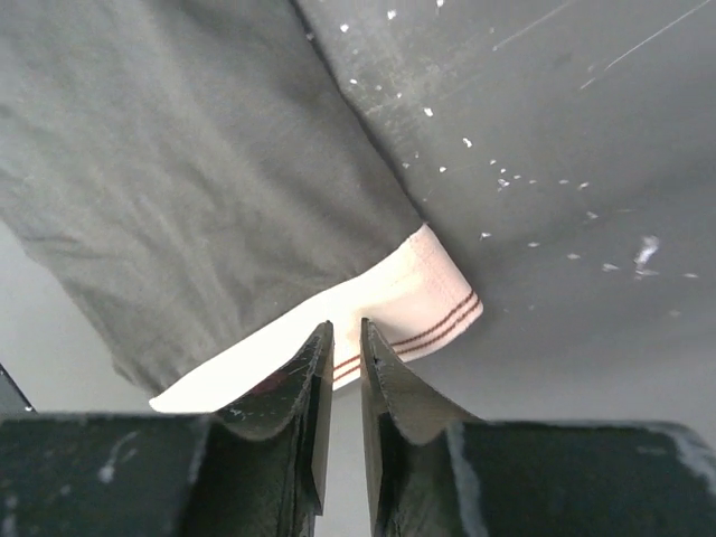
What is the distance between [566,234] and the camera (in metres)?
0.140

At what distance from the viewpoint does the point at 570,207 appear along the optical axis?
137 millimetres

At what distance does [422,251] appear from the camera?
14.7 centimetres

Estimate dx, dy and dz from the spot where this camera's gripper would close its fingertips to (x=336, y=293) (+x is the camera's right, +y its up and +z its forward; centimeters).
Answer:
(-0.4, 1.2, 1.2)

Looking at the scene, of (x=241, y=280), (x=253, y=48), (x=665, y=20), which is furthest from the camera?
(x=241, y=280)

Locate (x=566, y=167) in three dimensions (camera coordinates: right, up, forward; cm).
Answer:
(6.4, 3.2, 13.4)

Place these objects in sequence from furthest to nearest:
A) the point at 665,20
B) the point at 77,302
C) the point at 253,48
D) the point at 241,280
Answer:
the point at 77,302, the point at 241,280, the point at 253,48, the point at 665,20

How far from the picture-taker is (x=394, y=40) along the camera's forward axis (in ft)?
0.444

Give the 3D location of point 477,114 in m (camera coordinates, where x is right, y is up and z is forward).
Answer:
(0.037, 0.049, 0.136)

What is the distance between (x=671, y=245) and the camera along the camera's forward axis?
133 millimetres

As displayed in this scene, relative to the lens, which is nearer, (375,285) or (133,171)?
(375,285)

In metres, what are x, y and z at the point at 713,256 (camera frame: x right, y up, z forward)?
(0.107, 0.005, 0.131)

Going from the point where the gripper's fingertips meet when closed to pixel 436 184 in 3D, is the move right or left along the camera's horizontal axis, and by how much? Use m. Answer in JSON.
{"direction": "right", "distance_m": 0.030}

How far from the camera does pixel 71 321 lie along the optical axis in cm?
21.9

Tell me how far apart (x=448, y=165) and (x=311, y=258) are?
58mm

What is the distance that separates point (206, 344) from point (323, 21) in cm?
13.4

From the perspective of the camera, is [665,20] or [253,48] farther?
[253,48]

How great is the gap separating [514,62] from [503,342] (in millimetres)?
93

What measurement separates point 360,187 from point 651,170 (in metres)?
0.088

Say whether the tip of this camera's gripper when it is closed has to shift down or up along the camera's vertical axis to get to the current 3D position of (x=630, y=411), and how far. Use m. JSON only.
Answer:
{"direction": "down", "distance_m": 0.029}

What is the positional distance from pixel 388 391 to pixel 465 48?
0.341 ft

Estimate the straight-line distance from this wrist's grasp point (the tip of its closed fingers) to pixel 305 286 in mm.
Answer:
27

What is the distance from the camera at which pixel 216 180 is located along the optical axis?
165mm

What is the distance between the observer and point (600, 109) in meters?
0.126

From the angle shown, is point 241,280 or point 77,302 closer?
point 241,280

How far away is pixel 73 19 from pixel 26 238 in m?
0.104

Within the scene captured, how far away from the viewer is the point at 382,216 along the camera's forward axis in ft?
0.486
